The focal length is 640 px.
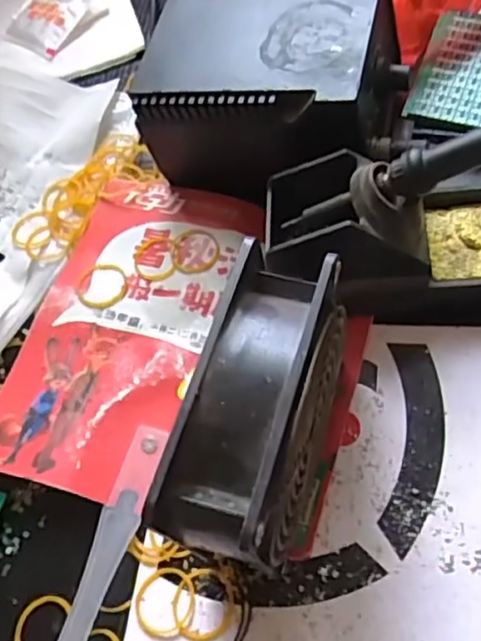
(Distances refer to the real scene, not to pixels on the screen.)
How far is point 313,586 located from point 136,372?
15.3 cm

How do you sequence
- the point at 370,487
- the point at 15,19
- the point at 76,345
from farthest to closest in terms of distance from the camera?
1. the point at 15,19
2. the point at 76,345
3. the point at 370,487

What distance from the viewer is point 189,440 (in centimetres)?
23.6

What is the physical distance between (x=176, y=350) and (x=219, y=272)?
0.184 ft

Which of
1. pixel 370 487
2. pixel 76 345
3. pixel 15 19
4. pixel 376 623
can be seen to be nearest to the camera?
pixel 376 623

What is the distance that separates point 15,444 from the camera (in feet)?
1.22

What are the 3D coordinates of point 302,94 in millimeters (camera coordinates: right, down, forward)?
(35, -124, 346)

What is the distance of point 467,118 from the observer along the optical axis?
0.39 meters

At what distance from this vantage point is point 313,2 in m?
0.37

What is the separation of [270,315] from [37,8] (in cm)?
42.8

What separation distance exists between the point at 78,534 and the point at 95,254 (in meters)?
0.17

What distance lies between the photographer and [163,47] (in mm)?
381

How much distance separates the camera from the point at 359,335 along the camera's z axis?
0.37m

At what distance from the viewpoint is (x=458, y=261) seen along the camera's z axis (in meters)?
0.35

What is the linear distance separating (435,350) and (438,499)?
0.08 meters

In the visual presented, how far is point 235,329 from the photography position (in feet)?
0.83

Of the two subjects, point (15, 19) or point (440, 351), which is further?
point (15, 19)

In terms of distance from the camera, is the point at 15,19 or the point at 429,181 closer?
the point at 429,181

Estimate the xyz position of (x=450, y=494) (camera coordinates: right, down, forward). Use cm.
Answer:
(10.7, 8.9, 31.6)

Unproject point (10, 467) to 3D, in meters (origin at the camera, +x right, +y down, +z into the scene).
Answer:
(-0.119, 0.077, 0.361)

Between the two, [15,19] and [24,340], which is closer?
[24,340]

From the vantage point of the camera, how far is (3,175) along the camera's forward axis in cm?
48.3

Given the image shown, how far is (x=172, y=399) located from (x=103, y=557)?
0.09m
